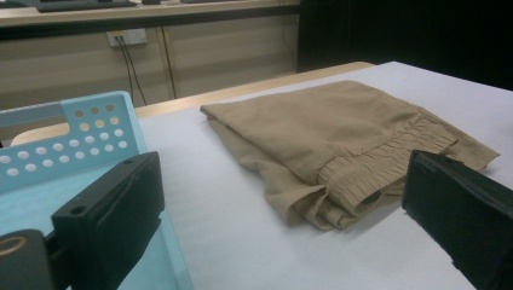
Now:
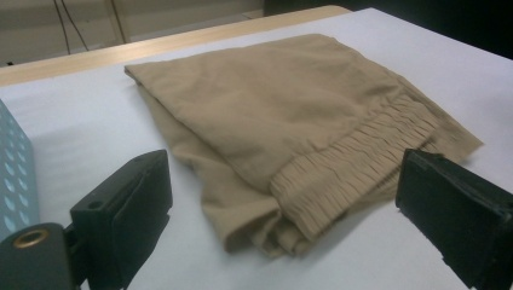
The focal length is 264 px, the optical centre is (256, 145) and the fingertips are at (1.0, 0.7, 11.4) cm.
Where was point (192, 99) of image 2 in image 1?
[253, 125]
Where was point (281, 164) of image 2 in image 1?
[326, 161]
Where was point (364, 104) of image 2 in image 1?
[391, 128]
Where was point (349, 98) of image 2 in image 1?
[377, 125]
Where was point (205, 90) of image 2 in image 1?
[261, 120]
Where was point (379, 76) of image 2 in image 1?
[401, 107]
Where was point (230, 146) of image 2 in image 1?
[287, 151]
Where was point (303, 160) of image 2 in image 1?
[342, 159]
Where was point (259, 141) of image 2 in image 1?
[309, 145]
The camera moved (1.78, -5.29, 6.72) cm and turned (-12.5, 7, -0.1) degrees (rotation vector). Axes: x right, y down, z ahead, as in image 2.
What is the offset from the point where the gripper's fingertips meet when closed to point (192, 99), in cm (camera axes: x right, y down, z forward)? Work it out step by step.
Match in image 1: (253, 125)
Lens distortion: small
Without the rotation = (253, 125) rotated by (12.5, -7, 0.1) degrees = (220, 65)
Disparity in y = 65 - 99 = -34 px
Pixels from centre = 65 - 145 = -80 px
Depth = (focal length * move down - pixels from centre * move ahead) / disparity = (264 * (-5.29) - (-80) * 6.72) / (-34) = (-1396.56 - (-537.6)) / (-34) = -858.96 / (-34) = 25.3 cm
Right of the camera = (x - centre x) * depth / focal length = (192 - 256) * 25.3 / 264 = -6.1 cm
Down from the camera = (y - centre y) * depth / focal length = (99 - 145) * 25.3 / 264 = -4.4 cm
From the fingertips = (right, down, depth) - fingertips = (-6.1, -4.4, 25.3) - (1.0, 0.7, 11.4) = (-7.1, -5.1, 13.9) cm
Between the fingers? no
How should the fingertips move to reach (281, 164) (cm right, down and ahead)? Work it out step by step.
Match in image 1: (326, 161)
Lens distortion: small
Without the rotation = (326, 161) rotated by (12.5, -7, 0.1) degrees = (293, 103)
Disparity in y = 103 - 164 = -61 px
Pixels from centre = 103 - 145 = -42 px
Depth = (focal length * move down - pixels from centre * move ahead) / disparity = (264 * (-5.29) - (-42) * 6.72) / (-61) = (-1396.56 - (-282.24)) / (-61) = -1114.32 / (-61) = 18.3 cm
Right of the camera = (x - centre x) * depth / focal length = (281 - 256) * 18.3 / 264 = 1.7 cm
Down from the camera = (y - centre y) * depth / focal length = (164 - 145) * 18.3 / 264 = 1.3 cm
From the fingertips = (right, down, depth) - fingertips = (1.7, 1.3, 18.3) - (1.0, 0.7, 11.4) = (0.7, 0.6, 6.9) cm
Between the fingers? no
